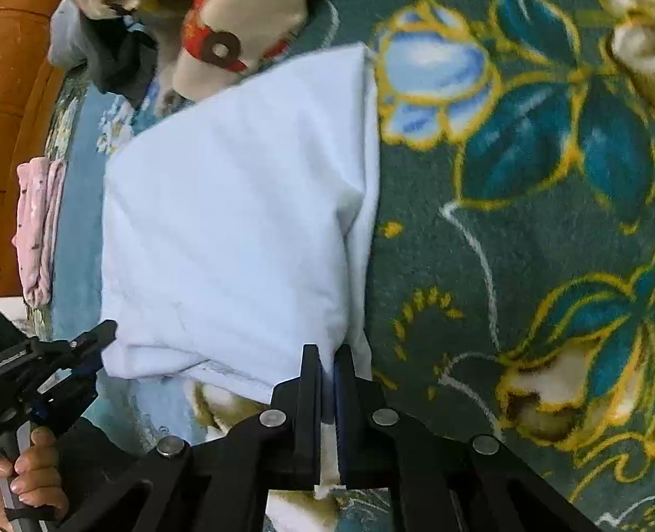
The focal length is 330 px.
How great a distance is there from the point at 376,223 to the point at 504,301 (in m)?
0.067

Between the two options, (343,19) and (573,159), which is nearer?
(573,159)

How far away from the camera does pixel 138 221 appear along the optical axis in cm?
19.9

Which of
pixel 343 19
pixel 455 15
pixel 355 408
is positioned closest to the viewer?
pixel 355 408

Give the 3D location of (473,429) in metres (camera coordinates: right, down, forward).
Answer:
(0.065, 0.072, 0.121)

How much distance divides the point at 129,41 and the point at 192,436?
1.340 ft

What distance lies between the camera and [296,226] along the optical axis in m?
0.141

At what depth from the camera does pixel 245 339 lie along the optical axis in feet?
0.500

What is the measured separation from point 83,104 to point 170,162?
0.570 meters

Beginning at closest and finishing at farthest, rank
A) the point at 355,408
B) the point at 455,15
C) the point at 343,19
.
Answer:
the point at 355,408
the point at 455,15
the point at 343,19

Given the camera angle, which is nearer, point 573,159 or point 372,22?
point 573,159

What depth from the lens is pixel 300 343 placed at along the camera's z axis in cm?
13.4

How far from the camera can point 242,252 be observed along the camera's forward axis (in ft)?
0.511

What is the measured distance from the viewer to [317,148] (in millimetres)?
144

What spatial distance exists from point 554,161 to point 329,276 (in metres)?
0.107

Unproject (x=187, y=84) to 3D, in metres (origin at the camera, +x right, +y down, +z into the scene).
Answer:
(-0.095, -0.125, 0.183)

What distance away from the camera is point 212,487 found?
0.169 feet

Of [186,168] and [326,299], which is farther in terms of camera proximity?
[186,168]

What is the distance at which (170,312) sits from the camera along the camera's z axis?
178 millimetres

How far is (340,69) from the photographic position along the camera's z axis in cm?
14.3

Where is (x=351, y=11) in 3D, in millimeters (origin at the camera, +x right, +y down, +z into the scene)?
(16, -157, 155)

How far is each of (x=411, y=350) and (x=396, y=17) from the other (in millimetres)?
177

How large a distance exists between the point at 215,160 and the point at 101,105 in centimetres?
42.9
